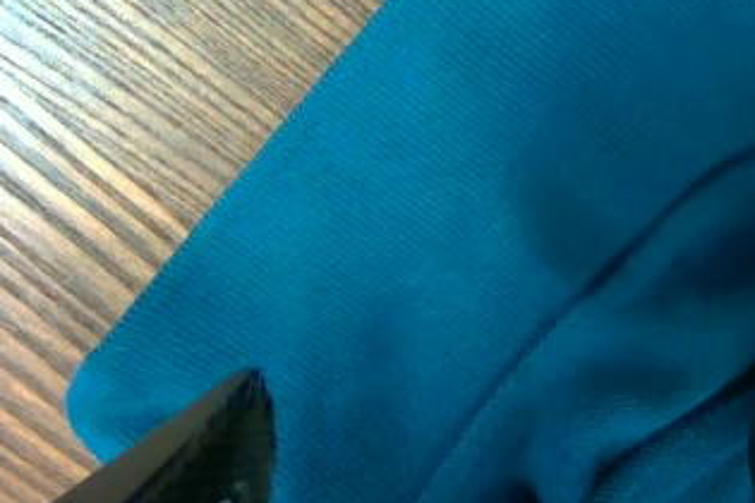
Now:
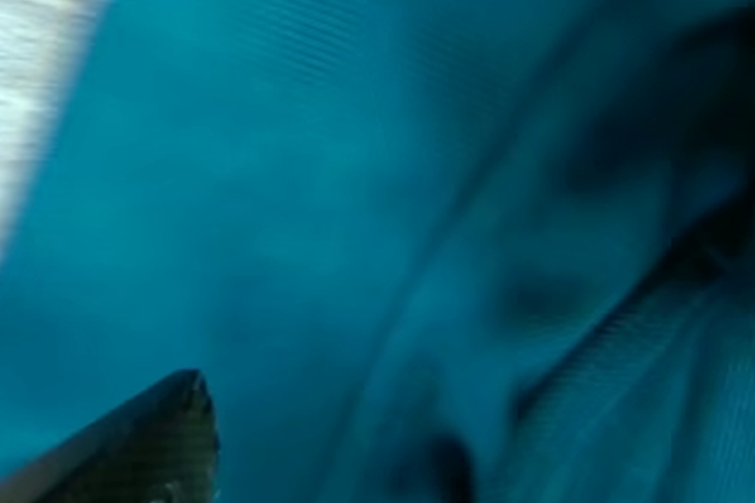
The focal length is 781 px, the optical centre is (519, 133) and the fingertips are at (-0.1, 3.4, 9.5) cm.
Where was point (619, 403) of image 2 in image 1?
[690, 488]
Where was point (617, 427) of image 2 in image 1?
out of view
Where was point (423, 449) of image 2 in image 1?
[504, 488]
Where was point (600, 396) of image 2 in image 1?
[675, 477]
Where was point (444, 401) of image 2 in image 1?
[533, 450]
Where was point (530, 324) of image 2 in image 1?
[628, 400]
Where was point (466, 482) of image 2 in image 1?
out of view
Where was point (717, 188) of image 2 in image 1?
out of view
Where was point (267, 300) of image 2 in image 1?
[415, 327]
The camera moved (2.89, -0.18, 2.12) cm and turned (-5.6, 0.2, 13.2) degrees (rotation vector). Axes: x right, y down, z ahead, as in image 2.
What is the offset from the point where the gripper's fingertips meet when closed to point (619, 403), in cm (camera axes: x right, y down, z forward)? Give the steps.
In image 1: (690, 488)
Lens distortion: small
Corrected for the turn = (690, 488) rotated by (5.6, -0.2, -13.2) degrees = (746, 354)
Disparity in x = 746 - 619 = 127 px
Pixels from centre = 746 - 519 = 227 px
Depth = (focal length * move right - pixels from centre * move ahead) / disparity = (781 * 2.89 - 227 * 2.12) / 127 = (2257.09 - 481.24) / 127 = 1775.85 / 127 = 14.0 cm
Right of the camera = (x - centre x) * depth / focal length = (619 - 519) * 14.0 / 781 = 1.8 cm
Down from the camera = (y - centre y) * depth / focal length = (403 - 133) * 14.0 / 781 = 4.8 cm
From the fingertips = (right, down, depth) - fingertips = (1.8, 4.8, 14.0) - (-0.1, 3.4, 9.5) = (1.9, 1.4, 4.5) cm
Would closing now pinch that exact spot? no
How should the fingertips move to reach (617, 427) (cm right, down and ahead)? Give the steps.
In image 1: out of view, so can't triangulate
Depth by eye ~ 14.6 cm
Right of the camera = (x - centre x) * depth / focal length = (617 - 519) * 14.6 / 781 = 1.8 cm
Down from the camera = (y - centre y) * depth / focal length = (427 - 133) * 14.6 / 781 = 5.5 cm
From the fingertips = (right, down, depth) - fingertips = (1.8, 5.5, 14.6) - (-0.1, 3.4, 9.5) = (1.9, 2.1, 5.1) cm
Would closing now pinch that exact spot? no
